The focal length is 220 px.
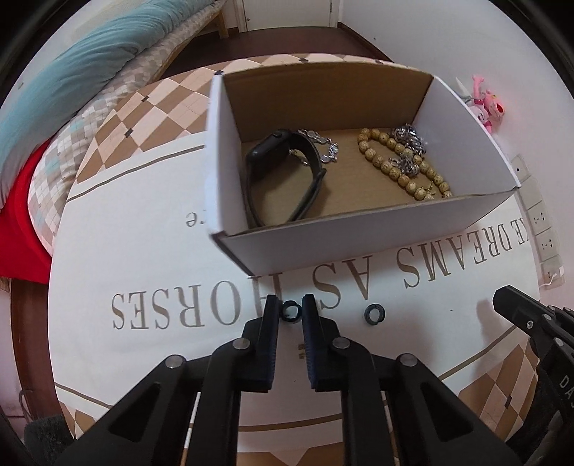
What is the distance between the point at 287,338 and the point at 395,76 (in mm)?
210

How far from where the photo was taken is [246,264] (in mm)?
108

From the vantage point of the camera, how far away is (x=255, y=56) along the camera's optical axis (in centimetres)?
24.2

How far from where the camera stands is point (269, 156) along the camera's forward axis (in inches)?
5.46

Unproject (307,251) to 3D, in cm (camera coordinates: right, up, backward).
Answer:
(0.9, -0.4, -10.5)

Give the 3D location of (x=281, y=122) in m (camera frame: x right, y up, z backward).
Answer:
(-0.006, 0.099, -0.159)

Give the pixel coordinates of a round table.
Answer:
(143, 229)

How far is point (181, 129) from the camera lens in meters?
0.190

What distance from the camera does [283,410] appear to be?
0.359 ft

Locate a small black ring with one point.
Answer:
[290, 310]

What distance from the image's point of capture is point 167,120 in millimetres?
198

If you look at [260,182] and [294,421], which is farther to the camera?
[260,182]

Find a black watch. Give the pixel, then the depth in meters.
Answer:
(283, 172), 0.162 meters

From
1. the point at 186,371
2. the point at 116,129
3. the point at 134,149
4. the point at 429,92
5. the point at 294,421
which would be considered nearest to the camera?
the point at 186,371

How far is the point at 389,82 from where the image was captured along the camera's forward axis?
12.8 centimetres

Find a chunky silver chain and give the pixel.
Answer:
[408, 136]

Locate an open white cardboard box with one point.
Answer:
(358, 243)

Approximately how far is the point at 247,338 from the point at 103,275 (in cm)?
15.9

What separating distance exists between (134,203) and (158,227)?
45mm

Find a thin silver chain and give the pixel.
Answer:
[323,146]

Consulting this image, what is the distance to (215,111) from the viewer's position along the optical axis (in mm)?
94

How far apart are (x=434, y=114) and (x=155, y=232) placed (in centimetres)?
25.8

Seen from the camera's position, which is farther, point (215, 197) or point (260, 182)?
point (260, 182)
